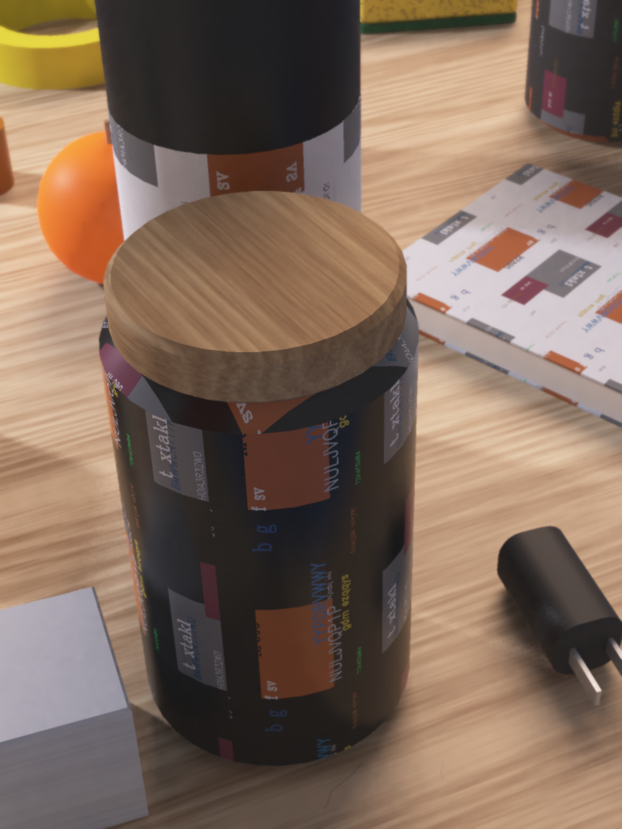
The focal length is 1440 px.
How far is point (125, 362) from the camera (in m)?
0.352
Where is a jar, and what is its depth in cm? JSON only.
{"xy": [266, 468], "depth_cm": 34.3}
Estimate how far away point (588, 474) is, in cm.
51.9
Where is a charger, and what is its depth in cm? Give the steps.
Pixel: (561, 604)
Endpoints: (514, 535), (601, 666)
Size in pixels = √((601 − 514)² + (666 − 535)²) = 157 px
Real size ≈ 4.9 cm
Depth = focal length × real size / size in pixels = 1440 × 4.9 / 157 = 44.9 cm
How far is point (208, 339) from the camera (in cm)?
33.2
